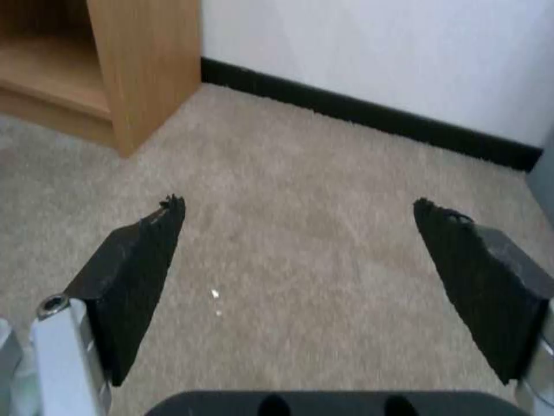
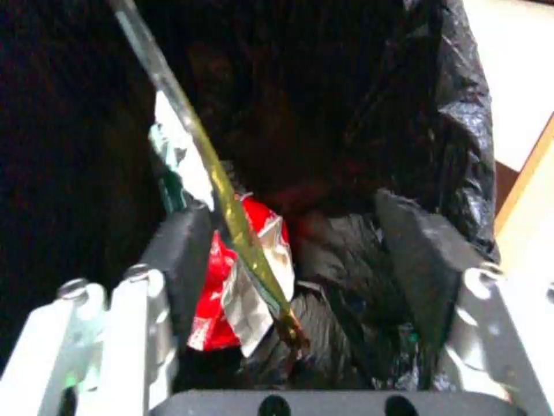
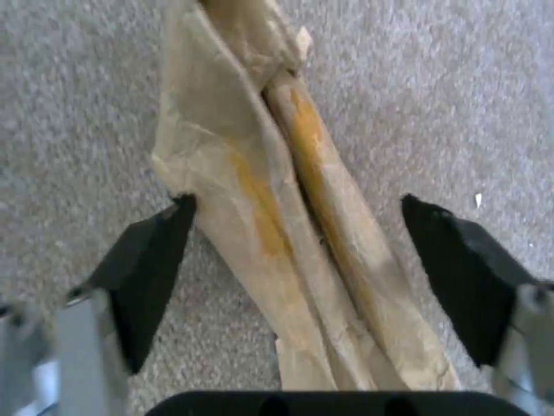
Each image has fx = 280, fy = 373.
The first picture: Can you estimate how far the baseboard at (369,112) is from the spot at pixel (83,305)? 71.7 centimetres
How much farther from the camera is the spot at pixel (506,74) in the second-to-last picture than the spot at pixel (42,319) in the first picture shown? 30.4 centimetres
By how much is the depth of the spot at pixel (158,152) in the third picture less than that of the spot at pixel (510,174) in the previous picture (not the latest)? 26.5 centimetres
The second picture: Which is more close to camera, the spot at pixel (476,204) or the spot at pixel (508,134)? the spot at pixel (476,204)
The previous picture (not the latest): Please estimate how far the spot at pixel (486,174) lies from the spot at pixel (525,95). 34.6 centimetres
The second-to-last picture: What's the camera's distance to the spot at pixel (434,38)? 13.3 centimetres
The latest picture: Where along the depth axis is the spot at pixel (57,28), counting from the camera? 10.7 centimetres
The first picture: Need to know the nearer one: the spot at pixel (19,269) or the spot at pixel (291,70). the spot at pixel (19,269)
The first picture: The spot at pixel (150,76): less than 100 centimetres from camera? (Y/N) Y
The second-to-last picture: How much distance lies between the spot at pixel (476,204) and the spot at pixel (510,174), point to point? 36.0 centimetres
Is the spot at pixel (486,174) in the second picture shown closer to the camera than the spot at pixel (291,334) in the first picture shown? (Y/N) Y
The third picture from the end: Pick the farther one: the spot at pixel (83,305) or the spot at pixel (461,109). the spot at pixel (461,109)
